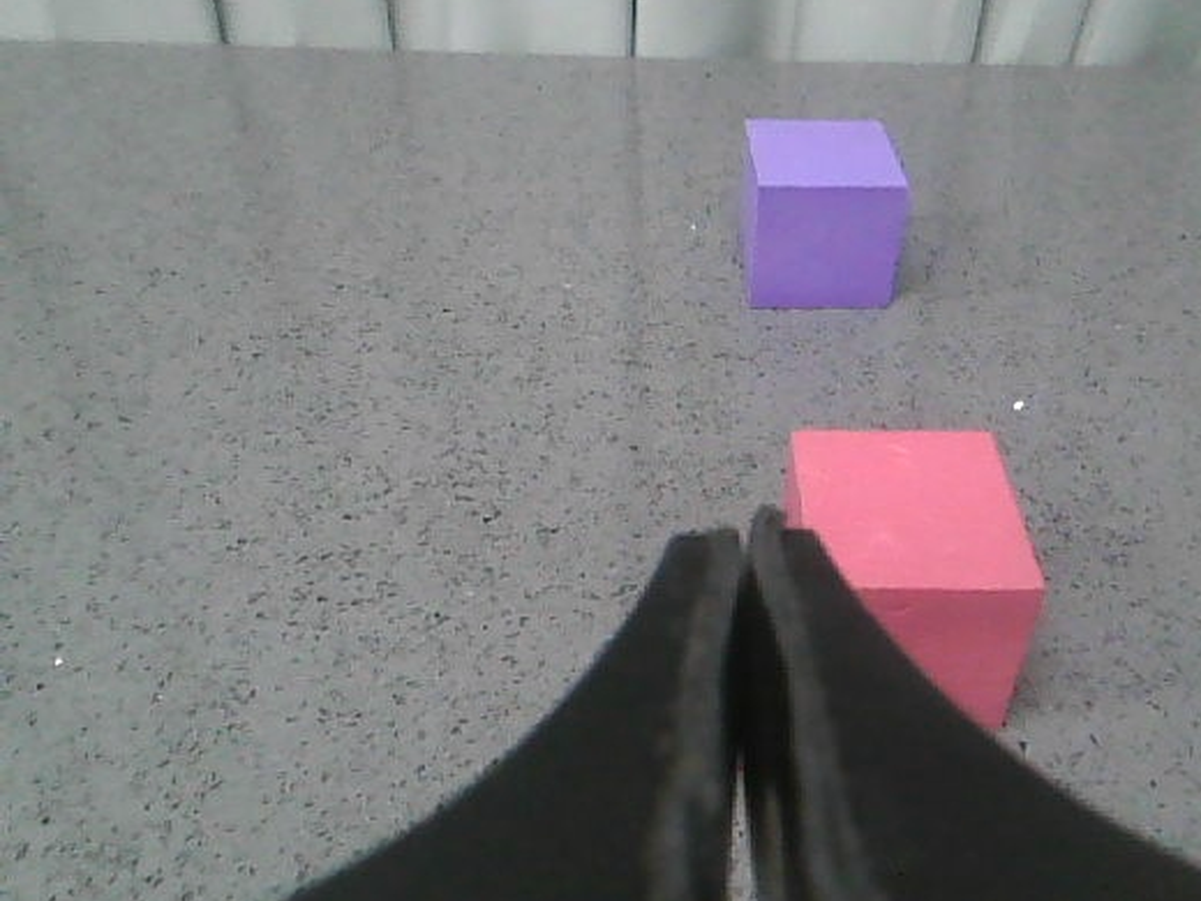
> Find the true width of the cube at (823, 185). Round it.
That'd be about 7 cm.
